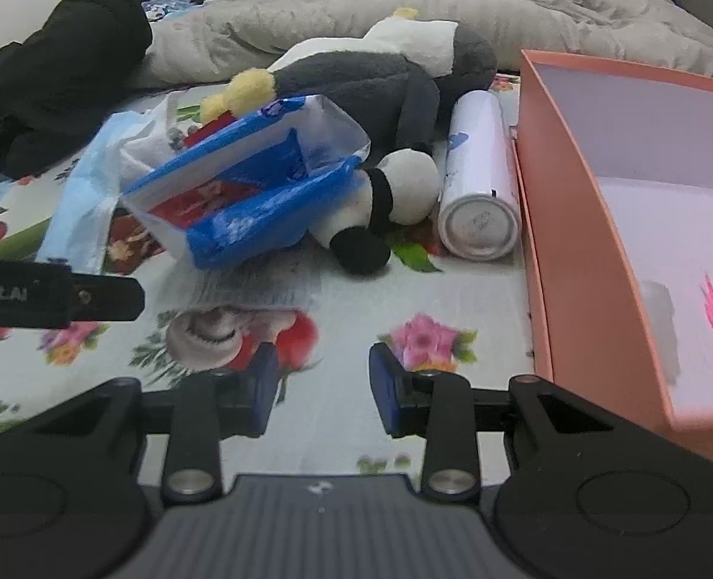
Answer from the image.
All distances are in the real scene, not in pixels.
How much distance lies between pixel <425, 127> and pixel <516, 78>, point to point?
232 mm

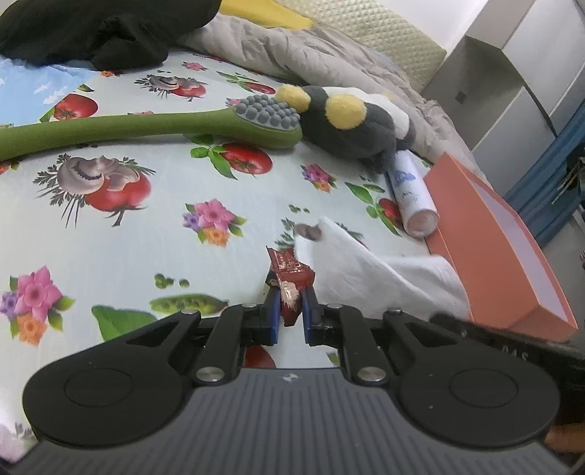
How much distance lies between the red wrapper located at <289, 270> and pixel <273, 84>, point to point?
552 mm

